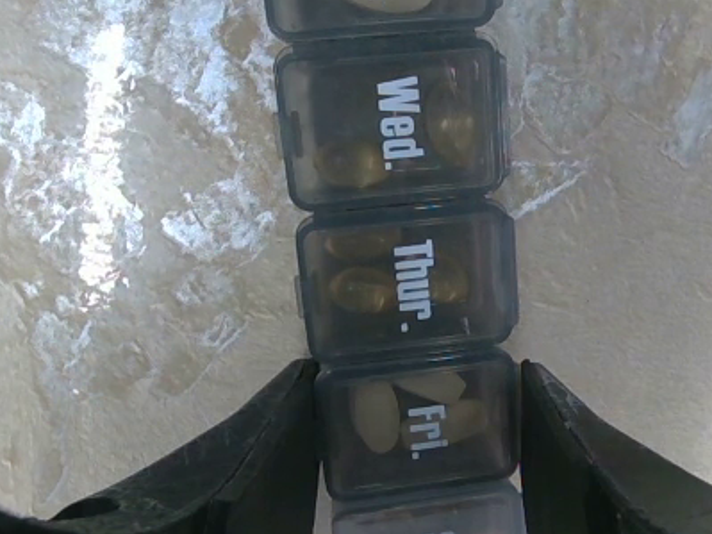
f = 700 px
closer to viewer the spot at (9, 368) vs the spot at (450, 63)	The spot at (450, 63).
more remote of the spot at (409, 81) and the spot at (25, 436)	The spot at (25, 436).
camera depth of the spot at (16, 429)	156 mm.
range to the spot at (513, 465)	137 mm.
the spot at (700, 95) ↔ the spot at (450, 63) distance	62 mm.
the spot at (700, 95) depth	143 mm.
